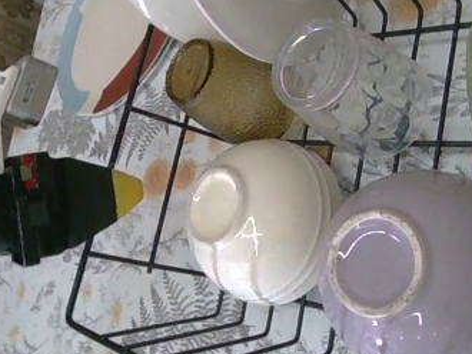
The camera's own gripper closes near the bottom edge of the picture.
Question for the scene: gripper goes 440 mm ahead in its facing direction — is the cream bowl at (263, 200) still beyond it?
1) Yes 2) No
2

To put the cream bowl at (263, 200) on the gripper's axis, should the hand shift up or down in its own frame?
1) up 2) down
2

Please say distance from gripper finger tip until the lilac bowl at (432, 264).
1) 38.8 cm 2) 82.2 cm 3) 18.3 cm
3

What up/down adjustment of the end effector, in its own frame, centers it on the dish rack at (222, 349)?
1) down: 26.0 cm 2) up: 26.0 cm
1

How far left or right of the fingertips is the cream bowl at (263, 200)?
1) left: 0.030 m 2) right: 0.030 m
2

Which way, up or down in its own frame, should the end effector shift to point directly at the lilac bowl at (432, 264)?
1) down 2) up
1

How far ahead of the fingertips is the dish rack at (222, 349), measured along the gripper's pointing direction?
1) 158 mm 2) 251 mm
2

